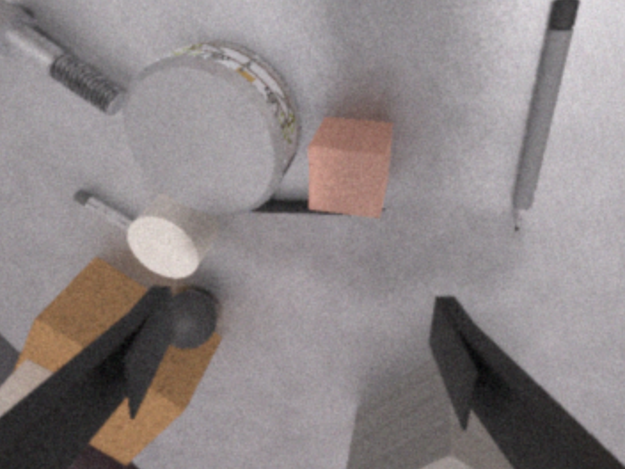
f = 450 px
(1) Give me the range from the camera to the pencil near (x=103, y=210).
Solution: 29.8 centimeters
(2) Estimate the camera's range to the cylinder near (x=173, y=237).
Solution: 26.3 centimeters
(3) Is it the ball near (x=192, y=318) or the cube near (x=350, y=166) that's farther from the camera?
Solution: the ball
(4) Seen from the camera, which is farther off, the can near (x=212, y=127) or the pen near (x=290, y=208)?
Solution: the pen
(5) What's the camera depth reading for the surface at (x=166, y=361)?
Solution: 32.3 centimeters
(6) How far is the pen near (x=290, y=208) to the surface at (x=157, y=173)?
Solution: 7.4 centimeters
